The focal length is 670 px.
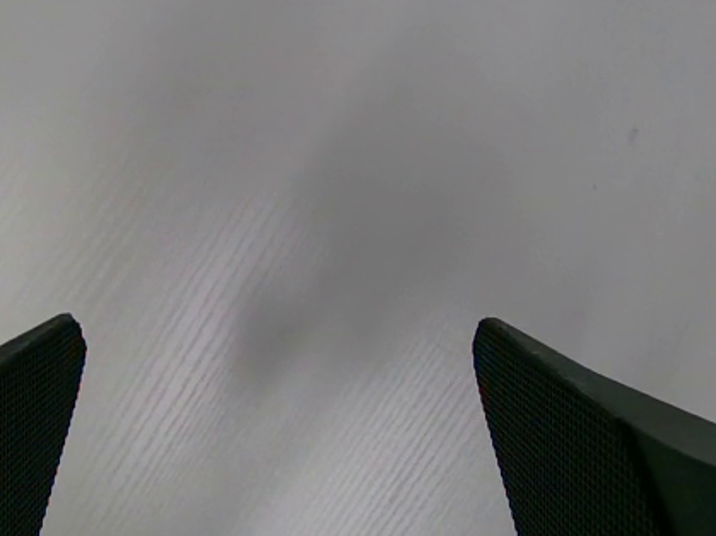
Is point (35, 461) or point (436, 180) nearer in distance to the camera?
point (35, 461)

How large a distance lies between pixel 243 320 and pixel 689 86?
0.696 ft

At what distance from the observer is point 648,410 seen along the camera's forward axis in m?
0.098

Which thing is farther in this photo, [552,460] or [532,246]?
[532,246]

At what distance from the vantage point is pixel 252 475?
28.6cm

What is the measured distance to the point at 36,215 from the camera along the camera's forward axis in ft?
0.924

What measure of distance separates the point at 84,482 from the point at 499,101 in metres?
0.243

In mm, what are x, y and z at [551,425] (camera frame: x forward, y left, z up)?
(110, -30, -25)

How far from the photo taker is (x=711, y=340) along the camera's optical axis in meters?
0.292

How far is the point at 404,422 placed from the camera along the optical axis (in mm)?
288

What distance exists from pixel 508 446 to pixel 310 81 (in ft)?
0.654

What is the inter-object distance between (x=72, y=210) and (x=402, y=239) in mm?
144

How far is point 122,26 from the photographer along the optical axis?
0.283 m

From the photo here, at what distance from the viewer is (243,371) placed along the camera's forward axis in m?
0.285

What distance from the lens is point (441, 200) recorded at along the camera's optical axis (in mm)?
289

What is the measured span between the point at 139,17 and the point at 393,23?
0.112m

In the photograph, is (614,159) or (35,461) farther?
(614,159)

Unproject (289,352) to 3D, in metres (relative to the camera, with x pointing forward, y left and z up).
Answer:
(0.286, 0.030, -0.036)

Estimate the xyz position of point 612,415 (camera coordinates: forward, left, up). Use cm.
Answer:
(9.3, -3.4, -2.0)

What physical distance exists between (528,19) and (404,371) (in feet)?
0.521

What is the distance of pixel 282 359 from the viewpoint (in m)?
0.286
